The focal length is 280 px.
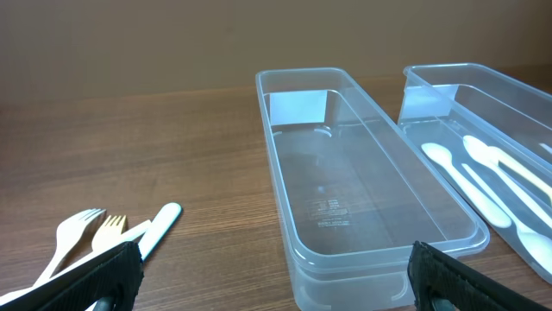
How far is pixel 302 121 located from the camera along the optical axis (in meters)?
0.46

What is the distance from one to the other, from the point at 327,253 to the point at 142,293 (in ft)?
0.57

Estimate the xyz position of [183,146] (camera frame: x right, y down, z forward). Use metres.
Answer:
(-0.141, -0.015, 0.427)

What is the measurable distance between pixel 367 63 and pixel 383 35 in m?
0.06

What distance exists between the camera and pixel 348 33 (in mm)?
579

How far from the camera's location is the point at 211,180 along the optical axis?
364mm

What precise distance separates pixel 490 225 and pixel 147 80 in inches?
23.92

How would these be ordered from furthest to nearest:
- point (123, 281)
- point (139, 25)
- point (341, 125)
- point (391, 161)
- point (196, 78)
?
point (196, 78), point (139, 25), point (341, 125), point (391, 161), point (123, 281)

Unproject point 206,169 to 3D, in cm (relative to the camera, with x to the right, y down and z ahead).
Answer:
(-9.5, 1.8, 38.2)

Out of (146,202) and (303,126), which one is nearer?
(146,202)

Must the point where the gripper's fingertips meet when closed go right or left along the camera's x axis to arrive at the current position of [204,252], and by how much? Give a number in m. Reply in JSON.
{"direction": "left", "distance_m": 0.070}

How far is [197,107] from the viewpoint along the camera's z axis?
0.53 metres

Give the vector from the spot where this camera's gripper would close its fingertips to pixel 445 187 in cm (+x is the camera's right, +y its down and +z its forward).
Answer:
(13.1, -1.0, 11.8)

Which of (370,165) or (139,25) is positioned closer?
(370,165)

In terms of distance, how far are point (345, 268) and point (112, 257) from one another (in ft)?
0.42

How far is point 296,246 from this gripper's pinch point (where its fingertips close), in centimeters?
8.3

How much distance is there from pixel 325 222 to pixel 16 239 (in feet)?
1.08

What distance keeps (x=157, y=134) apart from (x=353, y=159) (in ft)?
1.02

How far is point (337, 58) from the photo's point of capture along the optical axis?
0.61 meters

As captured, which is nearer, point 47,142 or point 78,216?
point 78,216

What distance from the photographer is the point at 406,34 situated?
0.60m

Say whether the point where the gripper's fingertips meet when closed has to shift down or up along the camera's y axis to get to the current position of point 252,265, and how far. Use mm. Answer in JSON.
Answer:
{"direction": "down", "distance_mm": 70}

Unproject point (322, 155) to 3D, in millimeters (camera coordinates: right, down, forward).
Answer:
(67, -2, 408)

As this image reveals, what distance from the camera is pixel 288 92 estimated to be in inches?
16.62

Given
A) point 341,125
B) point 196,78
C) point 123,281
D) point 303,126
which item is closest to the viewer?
point 123,281

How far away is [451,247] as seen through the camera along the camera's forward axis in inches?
6.83

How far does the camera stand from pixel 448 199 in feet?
0.69
